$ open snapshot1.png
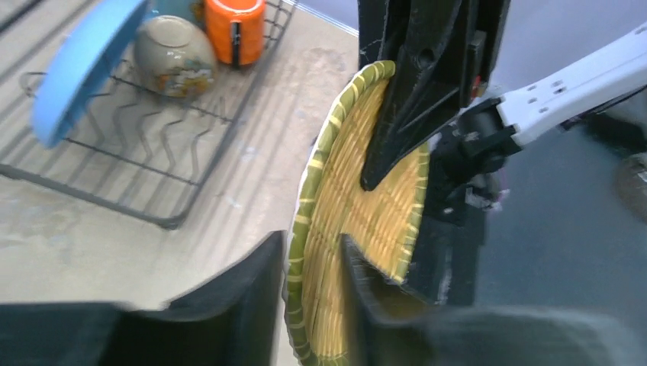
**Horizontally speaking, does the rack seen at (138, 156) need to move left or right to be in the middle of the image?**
right

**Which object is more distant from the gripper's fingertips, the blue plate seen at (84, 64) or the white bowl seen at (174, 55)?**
the white bowl

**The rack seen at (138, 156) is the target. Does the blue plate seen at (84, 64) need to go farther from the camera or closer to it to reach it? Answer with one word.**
farther

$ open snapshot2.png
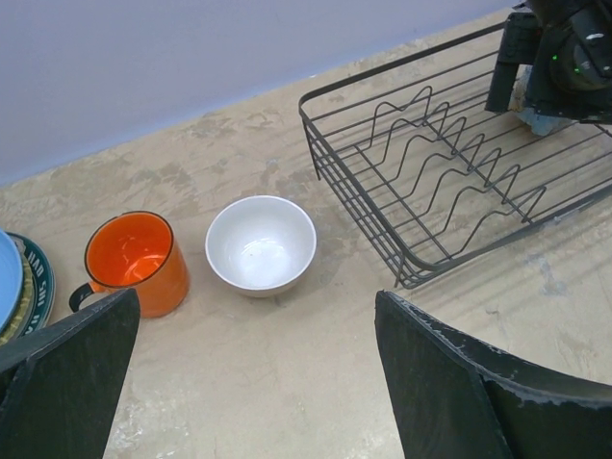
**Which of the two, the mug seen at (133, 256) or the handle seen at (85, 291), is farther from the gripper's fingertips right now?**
the mug

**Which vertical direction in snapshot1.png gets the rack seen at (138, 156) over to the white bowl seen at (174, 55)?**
up

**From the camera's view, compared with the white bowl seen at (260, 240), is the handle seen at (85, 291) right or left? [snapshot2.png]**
left

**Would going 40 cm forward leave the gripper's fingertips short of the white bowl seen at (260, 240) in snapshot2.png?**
no

